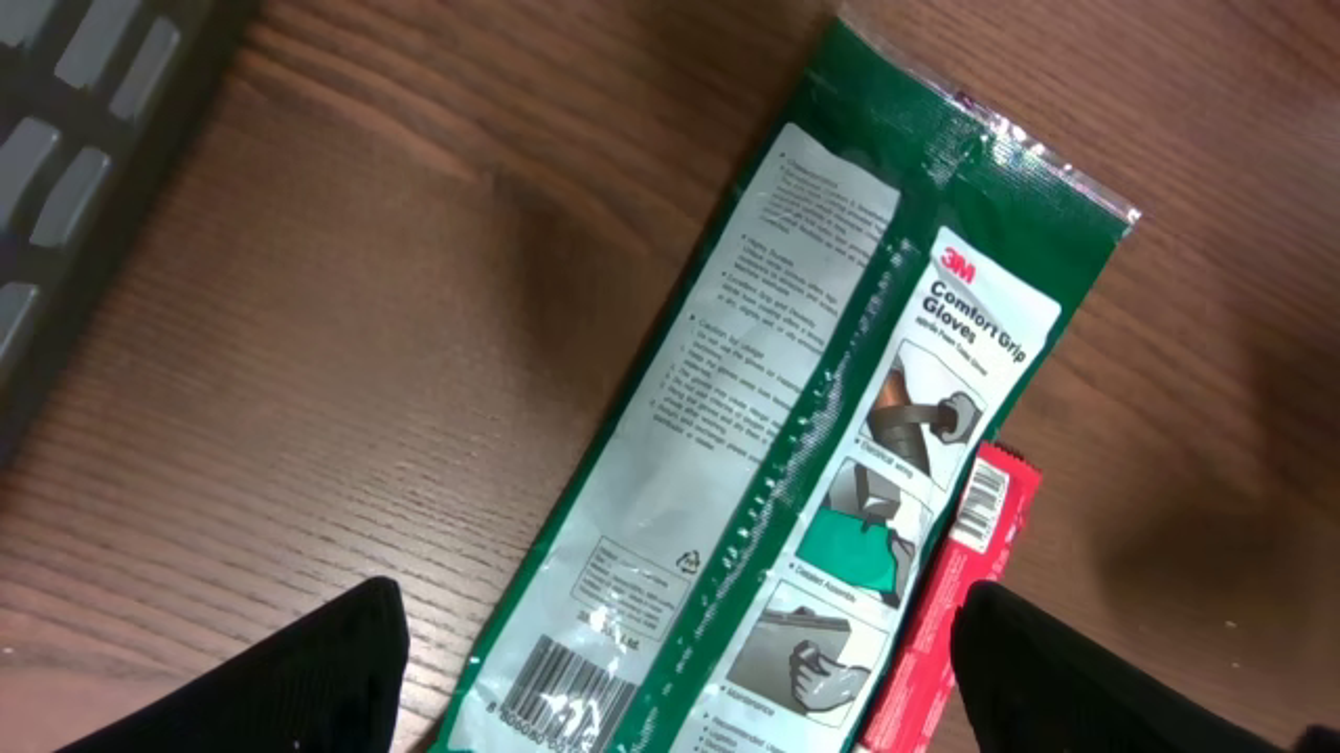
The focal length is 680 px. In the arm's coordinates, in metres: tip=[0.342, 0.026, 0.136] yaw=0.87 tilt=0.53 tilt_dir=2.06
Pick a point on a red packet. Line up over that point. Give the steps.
Red packet: at (901, 722)
Spot straight below the gripper: (586, 490)
Error right in the picture ≈ 0.117 m
Error up in the picture ≈ -0.089 m
Picture right, in the arm's axes = (cos(yaw), sin(yaw)) = (cos(0.87), sin(0.87)) = (0.645, 0.764)
Picture up, in the arm's axes = (-sin(yaw), cos(yaw)) = (-0.764, 0.645)
Move = error right · picture right + error up · picture up = 0.117 · (0.645, 0.764) + (-0.089) · (-0.764, 0.645) = (0.143, 0.032) m
New position = tip + move = (0.342, 0.026) + (0.143, 0.032) = (0.485, 0.058) m
Distance to move = √(0.143² + 0.032²) = 0.147 m
Already lined up (within 0.02 m)? 0.147 ≥ 0.02, so no
